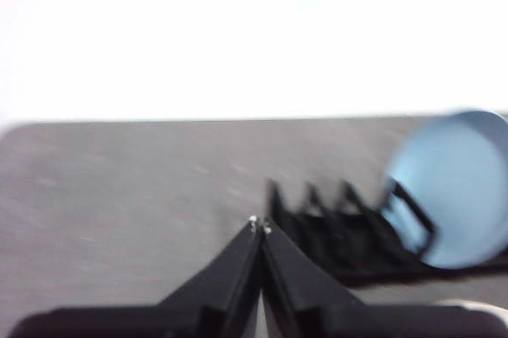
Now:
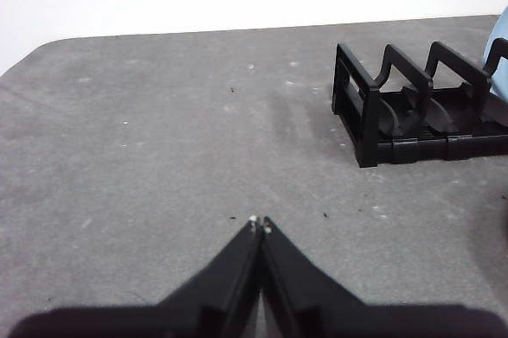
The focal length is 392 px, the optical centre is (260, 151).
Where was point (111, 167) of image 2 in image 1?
[73, 293]
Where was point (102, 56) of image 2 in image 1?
[65, 150]
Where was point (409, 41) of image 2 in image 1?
[339, 146]
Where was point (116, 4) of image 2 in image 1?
[80, 95]
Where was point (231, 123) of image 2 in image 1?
[181, 241]
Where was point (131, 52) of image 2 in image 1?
[93, 145]
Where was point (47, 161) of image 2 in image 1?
[15, 285]
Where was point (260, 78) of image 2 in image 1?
[209, 185]
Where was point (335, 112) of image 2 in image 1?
hidden
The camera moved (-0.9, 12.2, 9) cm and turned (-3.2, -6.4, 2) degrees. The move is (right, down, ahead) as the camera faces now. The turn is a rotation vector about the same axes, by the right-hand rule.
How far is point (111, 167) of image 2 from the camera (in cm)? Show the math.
Same point in image 1: (73, 293)
Lens distortion: small
Without the rotation = (73, 293) rotated by (3.2, 6.4, -2) degrees = (131, 268)
Disparity in y = 268 − 167 = 101 px
Pixels from centre = 268 − 151 = 117 px
Depth = (focal length × move down − pixels from centre × move ahead) ÷ disparity = (392 × 12.2 − 117 × 9) ÷ 101 = (4782.4 − 1053) ÷ 101 = 3729.4 ÷ 101 = 36.9 cm
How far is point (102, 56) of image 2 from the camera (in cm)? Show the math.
Same point in image 1: (65, 150)
Lens distortion: small
Without the rotation = (65, 150) rotated by (3.2, 6.4, -2) degrees = (116, 134)
Disparity in y = 134 − 56 = 78 px
Pixels from centre = 134 − 151 = -17 px
Depth = (focal length × move down − pixels from centre × move ahead) ÷ disparity = (392 × 12.2 − (-17) × 9) ÷ 78 = (4782.4 − (-153)) ÷ 78 = 4935.4 ÷ 78 = 63.3 cm
